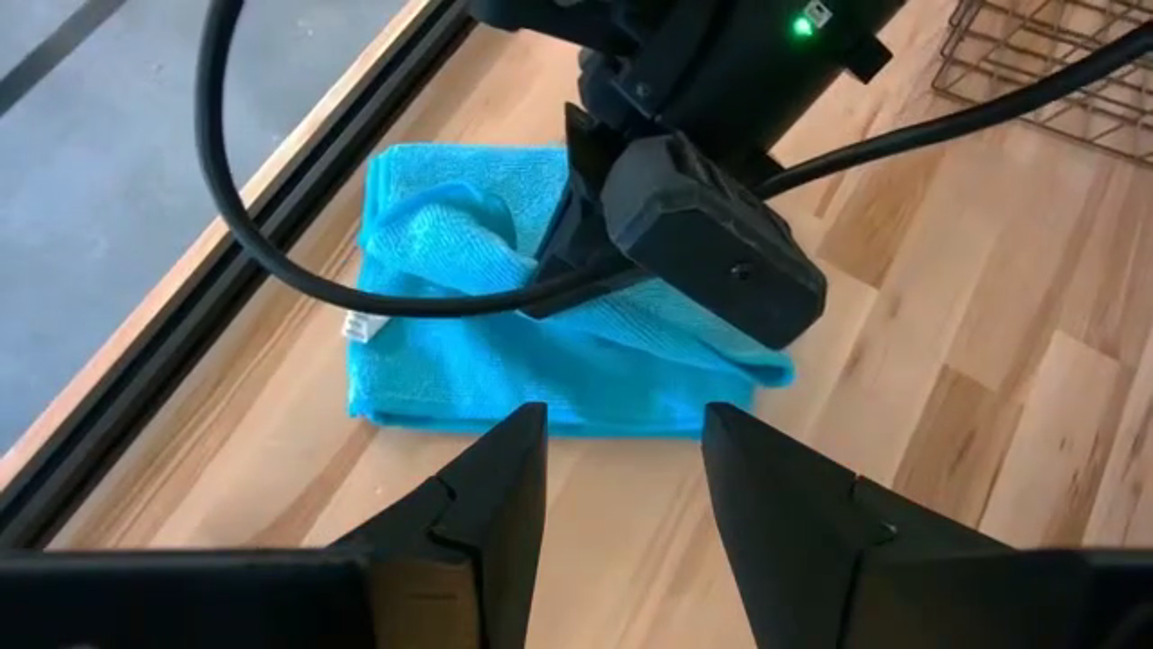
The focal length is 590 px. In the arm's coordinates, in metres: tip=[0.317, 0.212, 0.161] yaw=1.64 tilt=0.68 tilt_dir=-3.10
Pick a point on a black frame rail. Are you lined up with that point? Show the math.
Black frame rail: pixel (215, 253)
Where the gripper would land if lowered vertically: (598, 487)
Offset right in the image ≈ -0.178 m
Offset up in the image ≈ 0.104 m
Image right, in the arm's axes = (cos(yaw), sin(yaw)) = (cos(1.64), sin(1.64)) = (-0.069, 0.998)
Image up, in the arm's axes = (-sin(yaw), cos(yaw)) = (-0.998, -0.069)
Move = offset right × image right + offset up × image up = -0.178 × (-0.069, 0.998) + 0.104 × (-0.998, -0.069) = (-0.092, -0.185) m
Goal = tip + move = (0.317, 0.212) + (-0.092, -0.185) = (0.225, 0.027) m
Length of the move = √((-0.092)² + (-0.185)²) = 0.207 m
Lined up (within 0.02 m)? 0.207 ≥ 0.02, so no
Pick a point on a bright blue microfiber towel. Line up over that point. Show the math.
Bright blue microfiber towel: pixel (478, 374)
Where the gripper would land if lowered vertically: (598, 487)
Offset right in the image ≈ -0.055 m
Offset up in the image ≈ 0.049 m
Image right, in the arm's axes = (cos(yaw), sin(yaw)) = (cos(1.64), sin(1.64)) = (-0.069, 0.998)
Image up, in the arm's axes = (-sin(yaw), cos(yaw)) = (-0.998, -0.069)
Move = offset right × image right + offset up × image up = -0.055 × (-0.069, 0.998) + 0.049 × (-0.998, -0.069) = (-0.045, -0.058) m
Goal = tip + move = (0.317, 0.212) + (-0.045, -0.058) = (0.272, 0.154) m
Length of the move = √((-0.045)² + (-0.058)²) = 0.073 m
Lined up before moving (within 0.02 m)? 0.073 ≥ 0.02, so no
